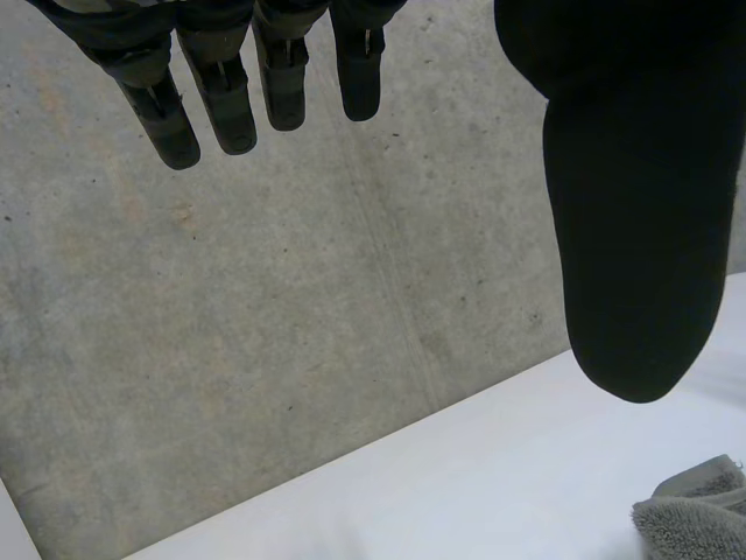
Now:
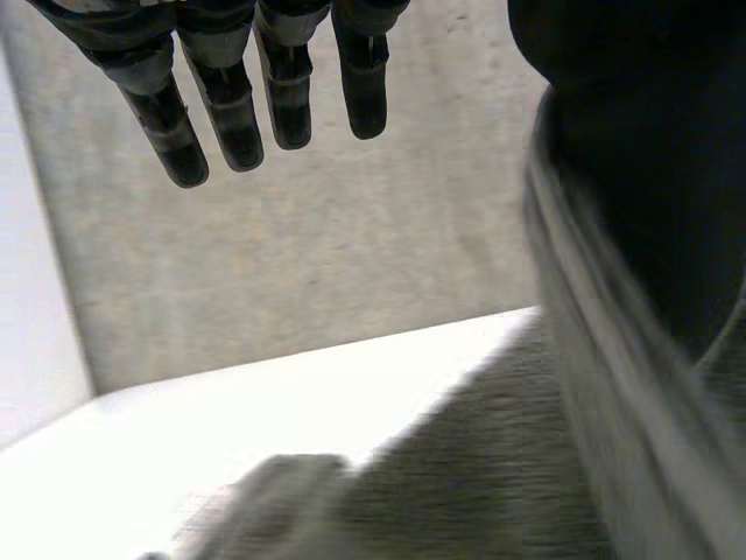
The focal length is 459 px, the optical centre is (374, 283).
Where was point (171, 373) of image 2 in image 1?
[150, 539]
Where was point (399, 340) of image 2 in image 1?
[387, 450]
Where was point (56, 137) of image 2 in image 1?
out of view
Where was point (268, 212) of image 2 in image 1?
[233, 349]
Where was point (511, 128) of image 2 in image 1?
[451, 232]
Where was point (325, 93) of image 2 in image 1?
[275, 222]
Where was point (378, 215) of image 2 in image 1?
[344, 331]
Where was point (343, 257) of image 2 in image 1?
[316, 378]
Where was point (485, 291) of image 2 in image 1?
[450, 381]
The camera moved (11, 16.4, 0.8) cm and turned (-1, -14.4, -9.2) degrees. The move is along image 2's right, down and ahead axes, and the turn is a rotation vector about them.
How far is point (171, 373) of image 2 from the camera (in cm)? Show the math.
Same point in image 1: (150, 539)
Lens distortion: small
Corrected for the turn = (150, 539) rotated by (1, 14.4, 9.2) degrees = (248, 480)
Disparity in y = 480 − 373 = 107 px
Pixels from centre = 480 − 283 = 197 px
Depth = (focal length × move down − pixels from centre × move ahead) ÷ disparity = (459 × 16.4 − 197 × 0.8) ÷ 107 = (7527.6 − 157.6) ÷ 107 = 7370 ÷ 107 = 68.9 cm
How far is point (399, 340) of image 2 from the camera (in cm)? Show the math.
Same point in image 1: (387, 450)
Lens distortion: small
Corrected for the turn = (387, 450) rotated by (1, 14.4, 9.2) degrees = (477, 456)
Disparity in y = 456 − 340 = 116 px
Pixels from centre = 456 − 283 = 173 px
Depth = (focal length × move down − pixels from centre × move ahead) ÷ disparity = (459 × 16.4 − 173 × 0.8) ÷ 116 = (7527.6 − 138.4) ÷ 116 = 7389.2 ÷ 116 = 63.7 cm
